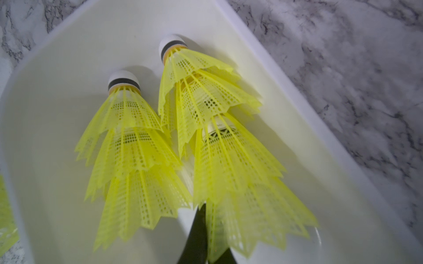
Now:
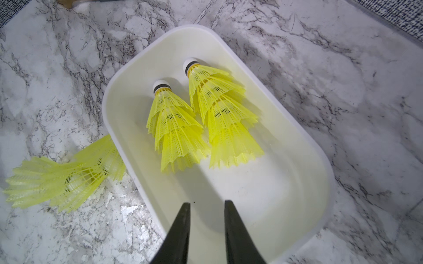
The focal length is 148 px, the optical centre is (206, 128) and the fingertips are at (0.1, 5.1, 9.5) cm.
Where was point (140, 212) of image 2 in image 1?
out of view
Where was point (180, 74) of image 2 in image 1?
[156, 61]
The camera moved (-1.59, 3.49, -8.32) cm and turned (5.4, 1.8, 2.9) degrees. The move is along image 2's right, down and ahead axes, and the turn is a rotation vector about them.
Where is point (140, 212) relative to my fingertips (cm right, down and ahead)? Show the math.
Same point in image 1: out of view, so can't triangulate
Depth: about 21.1 cm
Right of the camera: about -9.3 cm
Down from the camera: about 11.3 cm
From the fingertips = (right, down, depth) - fingertips = (-9.3, 11.3, 21.1) - (0.1, 5.1, 9.5) = (-9.4, 6.2, 11.6) cm
Between the fingers? no
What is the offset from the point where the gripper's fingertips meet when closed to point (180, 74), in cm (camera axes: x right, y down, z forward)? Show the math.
Same point in image 1: (156, 61)
Lens distortion: small
Corrected for the turn = (156, 61) rotated by (-5.4, -1.8, -2.9) degrees = (150, 79)
Parallax in x = 150 - 180 = -30 px
Pixels from centre = 150 - 206 = -56 px
Depth = (focal length * move right - pixels from centre * move ahead) / parallax = (148 * (-1.59) - (-56) * (-8.32)) / (-30) = (-235.32 - 465.92) / (-30) = -701.24 / (-30) = 23.4 cm
Right of the camera: about -4.1 cm
Down from the camera: about -8.0 cm
From the fingertips = (right, down, depth) - fingertips = (-4.1, -8.0, 23.4) - (0.1, 5.1, 9.5) = (-4.2, -13.1, 13.9) cm
Between the fingers? no
